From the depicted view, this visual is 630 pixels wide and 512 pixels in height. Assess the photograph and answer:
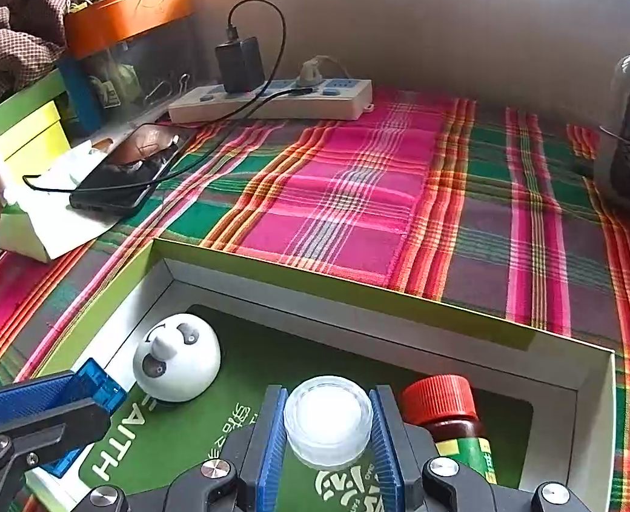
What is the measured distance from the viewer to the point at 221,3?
19.65 inches

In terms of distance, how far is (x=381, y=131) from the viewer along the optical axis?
346 mm

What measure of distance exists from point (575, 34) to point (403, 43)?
0.734 ft

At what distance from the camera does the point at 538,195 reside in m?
0.25

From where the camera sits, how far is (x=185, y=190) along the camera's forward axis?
30.7cm

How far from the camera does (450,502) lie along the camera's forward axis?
6.2cm

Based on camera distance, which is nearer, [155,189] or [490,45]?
[155,189]

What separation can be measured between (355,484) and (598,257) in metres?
0.21

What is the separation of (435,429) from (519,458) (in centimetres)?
5.0

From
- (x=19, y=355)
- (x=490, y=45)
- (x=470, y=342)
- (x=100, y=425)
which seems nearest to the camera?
(x=100, y=425)

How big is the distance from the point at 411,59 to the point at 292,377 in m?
0.44

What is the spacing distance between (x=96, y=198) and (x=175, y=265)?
145mm

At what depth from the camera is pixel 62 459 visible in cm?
11.5

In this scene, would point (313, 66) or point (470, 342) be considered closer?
point (470, 342)

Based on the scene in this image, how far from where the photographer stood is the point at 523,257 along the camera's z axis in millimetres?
205

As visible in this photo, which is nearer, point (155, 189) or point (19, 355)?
point (19, 355)

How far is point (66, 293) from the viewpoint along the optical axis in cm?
23.6

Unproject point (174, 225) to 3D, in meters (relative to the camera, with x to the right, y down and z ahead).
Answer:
(-0.104, -0.024, 0.265)

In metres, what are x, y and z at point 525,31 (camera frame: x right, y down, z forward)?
(0.243, -0.278, 0.333)

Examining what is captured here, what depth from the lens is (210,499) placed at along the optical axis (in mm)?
64

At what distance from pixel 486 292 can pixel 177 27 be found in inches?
24.36

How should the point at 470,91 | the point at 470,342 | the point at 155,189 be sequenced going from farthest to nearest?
1. the point at 470,91
2. the point at 155,189
3. the point at 470,342

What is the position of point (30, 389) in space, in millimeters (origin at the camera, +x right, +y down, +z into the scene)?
(-119, 51, 114)
